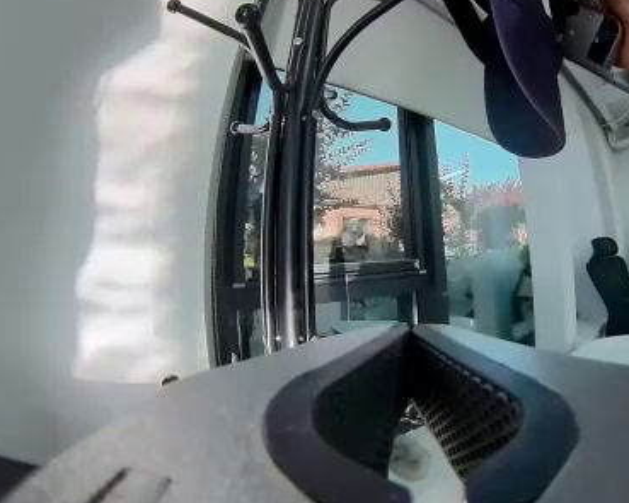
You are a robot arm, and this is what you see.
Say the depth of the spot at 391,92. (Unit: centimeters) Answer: 82.1
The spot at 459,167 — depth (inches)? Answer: 45.4
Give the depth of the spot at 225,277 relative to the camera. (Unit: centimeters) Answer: 74.0
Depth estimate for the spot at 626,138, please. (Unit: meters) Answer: 1.494
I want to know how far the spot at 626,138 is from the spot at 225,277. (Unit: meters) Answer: 4.454
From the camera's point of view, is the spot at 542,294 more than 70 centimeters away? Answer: Yes
